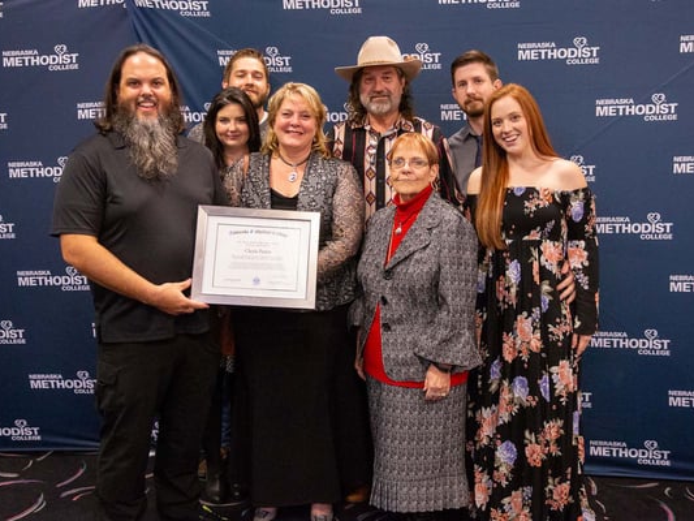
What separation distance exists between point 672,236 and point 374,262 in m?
1.79

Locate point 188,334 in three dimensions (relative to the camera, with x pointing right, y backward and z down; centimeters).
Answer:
(-58, -214, 27)

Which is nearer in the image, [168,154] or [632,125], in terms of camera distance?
[168,154]

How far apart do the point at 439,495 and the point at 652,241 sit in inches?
71.8

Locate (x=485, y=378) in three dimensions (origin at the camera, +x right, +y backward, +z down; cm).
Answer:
(57, -244, 49)

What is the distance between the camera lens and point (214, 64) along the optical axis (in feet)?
10.9

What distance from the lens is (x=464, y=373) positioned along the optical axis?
2399mm

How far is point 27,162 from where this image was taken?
3.43 meters

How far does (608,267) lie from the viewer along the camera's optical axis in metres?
3.21

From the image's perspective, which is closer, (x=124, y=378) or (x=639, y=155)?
(x=124, y=378)

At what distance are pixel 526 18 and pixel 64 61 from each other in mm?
2612

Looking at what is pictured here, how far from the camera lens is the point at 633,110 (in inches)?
122

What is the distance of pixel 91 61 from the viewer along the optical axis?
11.0 feet

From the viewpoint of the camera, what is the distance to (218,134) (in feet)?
8.96

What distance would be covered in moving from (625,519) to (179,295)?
7.42 feet

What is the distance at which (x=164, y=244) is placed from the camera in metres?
2.04

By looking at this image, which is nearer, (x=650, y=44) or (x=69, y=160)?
(x=69, y=160)

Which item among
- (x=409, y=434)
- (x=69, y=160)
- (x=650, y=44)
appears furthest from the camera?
(x=650, y=44)

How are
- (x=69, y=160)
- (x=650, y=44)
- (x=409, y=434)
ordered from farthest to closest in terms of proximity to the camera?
(x=650, y=44), (x=409, y=434), (x=69, y=160)

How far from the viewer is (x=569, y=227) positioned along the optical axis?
7.66 ft

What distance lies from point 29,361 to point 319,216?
7.83ft

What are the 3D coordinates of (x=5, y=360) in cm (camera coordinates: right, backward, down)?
(-207, -353, 60)

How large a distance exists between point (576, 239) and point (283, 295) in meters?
1.18
